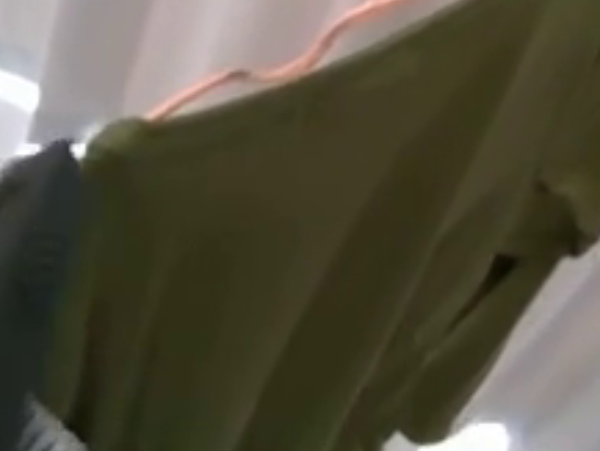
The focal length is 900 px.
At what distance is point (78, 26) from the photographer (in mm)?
1364

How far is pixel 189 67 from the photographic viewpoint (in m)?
1.35

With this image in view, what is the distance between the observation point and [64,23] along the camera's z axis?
1.35 metres

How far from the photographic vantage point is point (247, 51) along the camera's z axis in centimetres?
126.9

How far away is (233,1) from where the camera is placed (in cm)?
123.7

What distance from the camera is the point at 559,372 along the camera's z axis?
1.27 meters

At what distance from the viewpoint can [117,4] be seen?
4.392 feet

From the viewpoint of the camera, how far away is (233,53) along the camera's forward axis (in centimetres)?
128.4
